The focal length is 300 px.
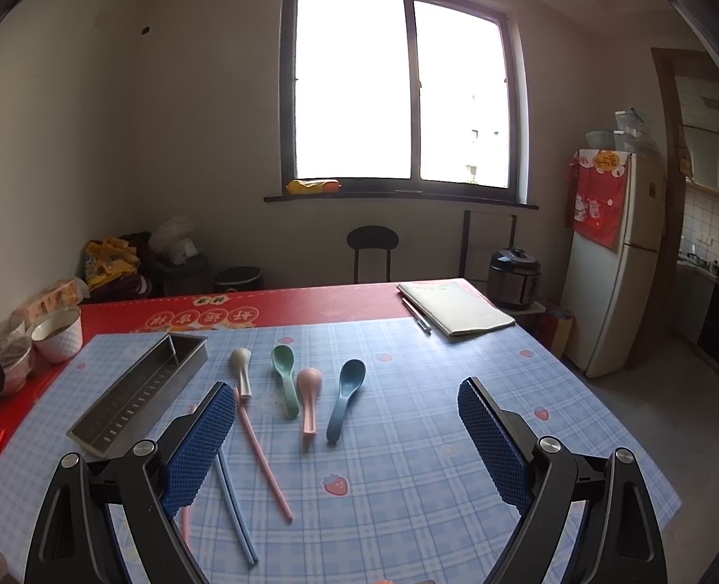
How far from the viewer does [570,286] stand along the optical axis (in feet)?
5.141

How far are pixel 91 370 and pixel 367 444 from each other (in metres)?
0.537

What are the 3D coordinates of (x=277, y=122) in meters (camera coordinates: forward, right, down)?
(1.221, -0.379, -0.814)

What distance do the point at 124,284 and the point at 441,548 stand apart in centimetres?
113.0

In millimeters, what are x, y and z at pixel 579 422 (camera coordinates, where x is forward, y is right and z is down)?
(310, 318, 180)

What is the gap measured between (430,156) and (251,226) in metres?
1.042

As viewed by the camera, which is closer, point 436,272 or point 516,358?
point 516,358

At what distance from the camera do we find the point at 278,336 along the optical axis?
54.7 centimetres

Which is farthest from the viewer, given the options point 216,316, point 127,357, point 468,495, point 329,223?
point 329,223

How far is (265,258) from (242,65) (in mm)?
1027

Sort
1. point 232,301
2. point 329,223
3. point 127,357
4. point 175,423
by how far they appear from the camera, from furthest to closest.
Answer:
point 329,223, point 232,301, point 127,357, point 175,423

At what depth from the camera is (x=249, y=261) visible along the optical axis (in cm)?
141.0

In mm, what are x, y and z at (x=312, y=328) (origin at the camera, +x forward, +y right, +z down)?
(580, -92, 71)

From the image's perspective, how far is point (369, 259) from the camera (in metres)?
1.484

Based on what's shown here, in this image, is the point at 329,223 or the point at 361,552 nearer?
the point at 361,552

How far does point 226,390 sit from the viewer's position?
0.330 feet

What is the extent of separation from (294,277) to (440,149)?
108.5 centimetres

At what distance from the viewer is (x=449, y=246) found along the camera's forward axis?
1.576 meters

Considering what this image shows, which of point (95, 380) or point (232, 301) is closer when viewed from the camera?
point (95, 380)

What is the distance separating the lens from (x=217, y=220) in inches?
51.71

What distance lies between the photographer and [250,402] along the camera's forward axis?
0.376m

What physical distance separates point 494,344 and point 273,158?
1.244 metres

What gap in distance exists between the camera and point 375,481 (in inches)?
10.55
